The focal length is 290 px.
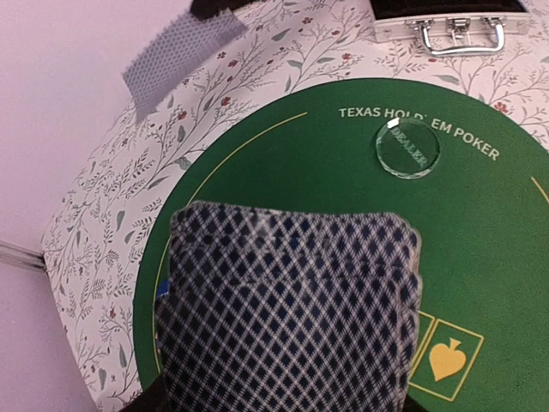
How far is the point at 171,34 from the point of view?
0.587ft

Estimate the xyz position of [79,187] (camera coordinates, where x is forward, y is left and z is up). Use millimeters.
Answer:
(465, 361, 28)

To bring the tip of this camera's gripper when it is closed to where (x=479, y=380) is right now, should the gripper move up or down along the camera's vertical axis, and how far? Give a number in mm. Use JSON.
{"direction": "down", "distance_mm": 84}

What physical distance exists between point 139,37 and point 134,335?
1.554 feet

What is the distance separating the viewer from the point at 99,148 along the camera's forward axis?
479mm

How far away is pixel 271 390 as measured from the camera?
0.06 metres

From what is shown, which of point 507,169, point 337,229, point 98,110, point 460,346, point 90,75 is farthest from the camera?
point 98,110

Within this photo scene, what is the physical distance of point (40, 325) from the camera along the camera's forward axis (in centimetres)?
38.0

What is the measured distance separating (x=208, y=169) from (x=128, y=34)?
319 millimetres

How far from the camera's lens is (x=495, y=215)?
193 mm

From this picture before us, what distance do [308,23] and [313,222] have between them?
399 millimetres

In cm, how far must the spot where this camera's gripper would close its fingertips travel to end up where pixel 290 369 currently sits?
4.2

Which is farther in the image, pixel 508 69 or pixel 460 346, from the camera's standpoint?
pixel 508 69

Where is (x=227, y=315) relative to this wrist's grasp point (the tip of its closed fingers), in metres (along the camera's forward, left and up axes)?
(-0.035, 0.010, 0.028)

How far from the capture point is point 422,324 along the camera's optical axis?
0.19 meters

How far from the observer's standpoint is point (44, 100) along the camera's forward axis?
14.47 inches

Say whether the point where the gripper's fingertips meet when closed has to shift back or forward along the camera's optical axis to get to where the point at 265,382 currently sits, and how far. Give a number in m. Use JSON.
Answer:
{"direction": "back", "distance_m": 0.039}

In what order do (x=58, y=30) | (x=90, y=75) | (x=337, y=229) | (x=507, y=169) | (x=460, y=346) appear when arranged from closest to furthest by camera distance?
(x=337, y=229)
(x=460, y=346)
(x=507, y=169)
(x=58, y=30)
(x=90, y=75)

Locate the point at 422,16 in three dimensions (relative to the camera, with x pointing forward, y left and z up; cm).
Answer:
(25.1, -16.7, 20.7)

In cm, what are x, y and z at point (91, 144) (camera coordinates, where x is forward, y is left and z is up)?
(47.7, 34.4, 11.0)

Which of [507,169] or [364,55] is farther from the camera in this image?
[364,55]

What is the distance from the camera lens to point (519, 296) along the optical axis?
0.537ft

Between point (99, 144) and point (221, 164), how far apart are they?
0.32 meters

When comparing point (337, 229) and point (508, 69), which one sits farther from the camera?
point (508, 69)

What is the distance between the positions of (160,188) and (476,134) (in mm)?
363

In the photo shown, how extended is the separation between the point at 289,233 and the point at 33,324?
1.866 ft

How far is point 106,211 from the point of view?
0.40 metres
